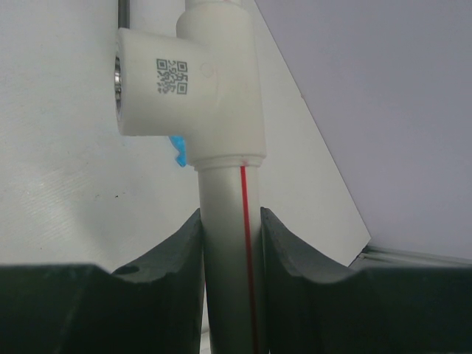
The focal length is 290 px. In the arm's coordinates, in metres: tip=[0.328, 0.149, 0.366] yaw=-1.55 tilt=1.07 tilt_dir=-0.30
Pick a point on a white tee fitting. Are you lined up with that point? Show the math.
White tee fitting: at (189, 85)
Spot straight below the gripper: (127, 211)
Error right in the image ≈ -0.042 m, ignoring height (the point only appears right of the landing spot because of the viewpoint)
Error up in the image ≈ 0.044 m
Image right, in the arm's axes = (cos(yaw), sin(yaw)) = (cos(-1.55), sin(-1.55)) = (0.021, -1.000)
Image up, in the arm's axes = (-sin(yaw), cos(yaw)) = (1.000, 0.021)
Move = error right × image right + error up × image up = -0.042 × (0.021, -1.000) + 0.044 × (1.000, 0.021) = (0.043, 0.043) m
Goal = tip + move = (0.328, 0.149) + (0.043, 0.043) = (0.371, 0.192) m
Length of the move = √(0.043² + 0.043²) = 0.061 m
Lined up (within 0.02 m)? 0.061 ≥ 0.02, so no
